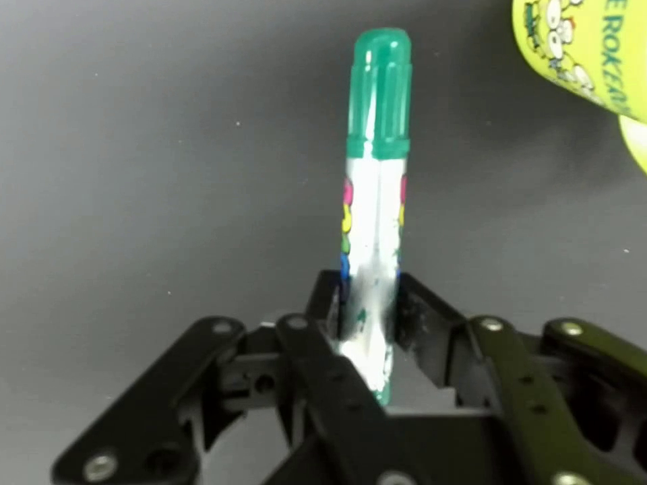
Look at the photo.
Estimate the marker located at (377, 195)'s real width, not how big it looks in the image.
0.7 inches
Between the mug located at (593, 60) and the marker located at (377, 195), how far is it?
3.4 inches
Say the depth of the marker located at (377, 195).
5.8 inches
